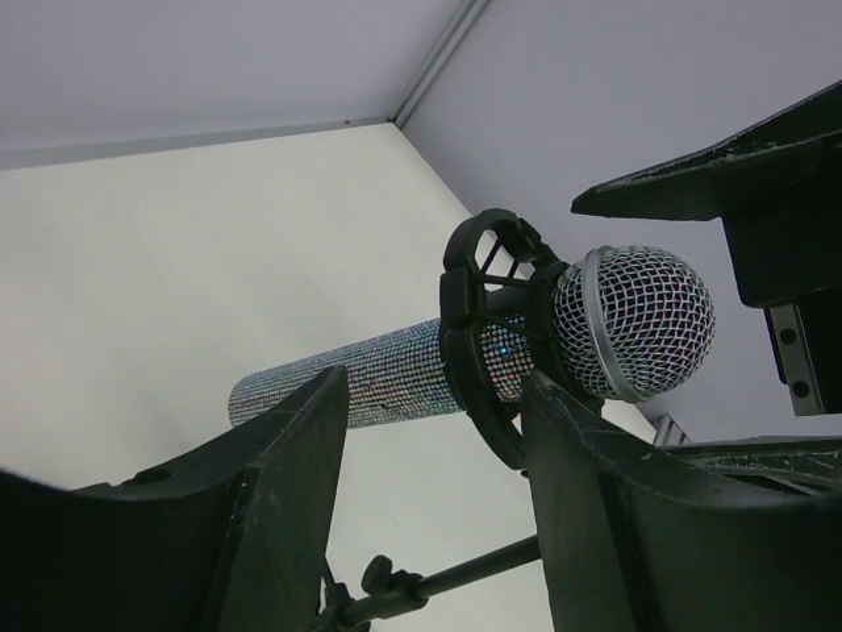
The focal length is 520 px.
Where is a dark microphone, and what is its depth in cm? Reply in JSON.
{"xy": [615, 323], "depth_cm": 15.3}
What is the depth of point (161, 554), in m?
0.053
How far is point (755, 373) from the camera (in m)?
0.794
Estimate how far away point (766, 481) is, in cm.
14.2
